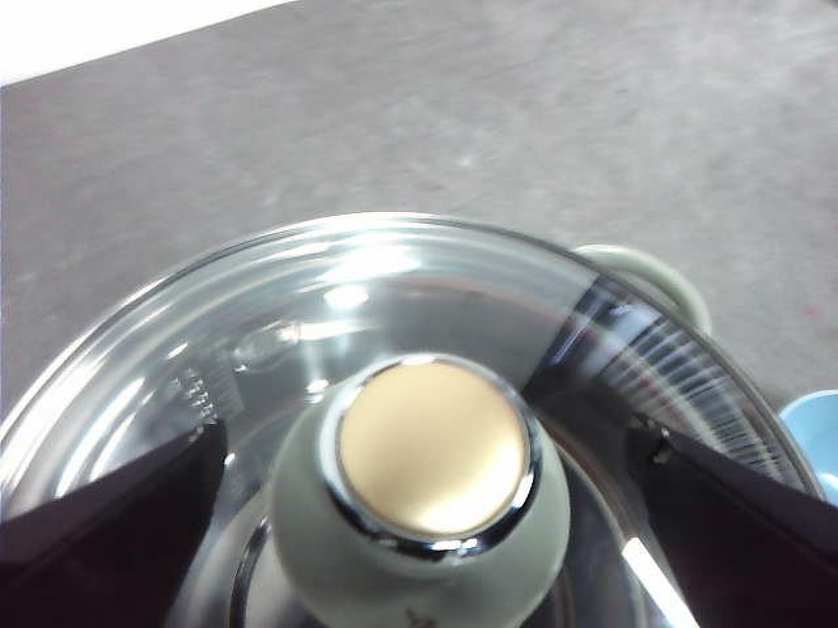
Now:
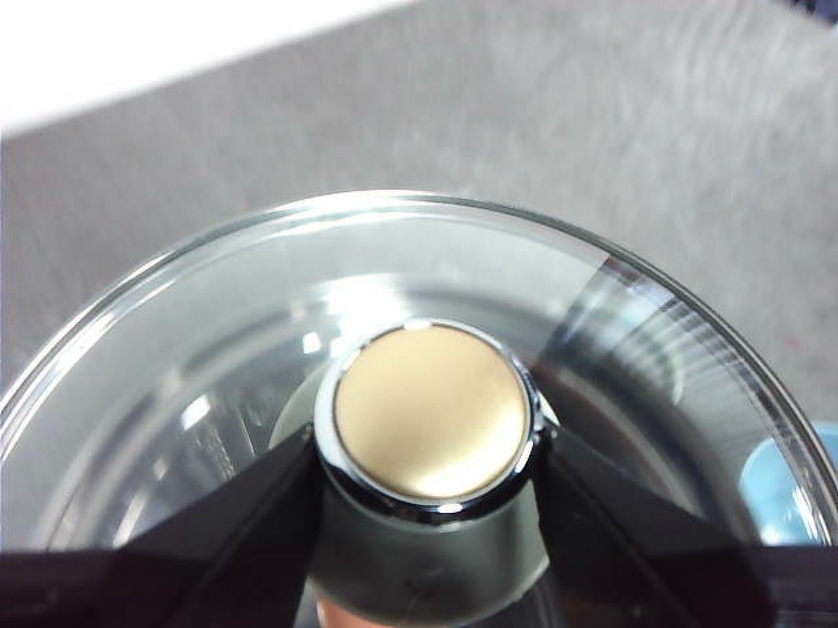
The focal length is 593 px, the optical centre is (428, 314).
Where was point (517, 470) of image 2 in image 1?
moved
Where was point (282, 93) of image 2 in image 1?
[274, 55]
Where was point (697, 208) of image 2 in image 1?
[707, 178]
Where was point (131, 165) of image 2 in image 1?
[113, 124]
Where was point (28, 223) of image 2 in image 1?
[2, 180]
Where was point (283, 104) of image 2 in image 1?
[275, 66]
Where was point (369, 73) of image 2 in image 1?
[366, 38]
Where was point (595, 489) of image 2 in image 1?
on the gripper
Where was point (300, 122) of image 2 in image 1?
[293, 84]
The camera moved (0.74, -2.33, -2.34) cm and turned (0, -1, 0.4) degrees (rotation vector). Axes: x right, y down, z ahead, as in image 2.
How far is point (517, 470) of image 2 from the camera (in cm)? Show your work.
Same point in image 1: it moved, so can't triangulate
Depth by eye ≈ 10.0 cm
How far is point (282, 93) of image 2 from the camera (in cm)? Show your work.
Same point in image 1: (274, 55)
Lens distortion: small
Without the rotation = (274, 55) rotated by (0, 1, -0.4) degrees = (283, 57)
Shift in y = 57 - 93 = -36 px
Pixels from centre = 57 - 314 = -257 px
Depth = (focal length * move down - pixels from centre * move ahead) / shift = (593 * (-2.33) - (-257) * (-2.34)) / (-36) = (-1381.69 - 601.38) / (-36) = -1983.07 / (-36) = 55.1 cm
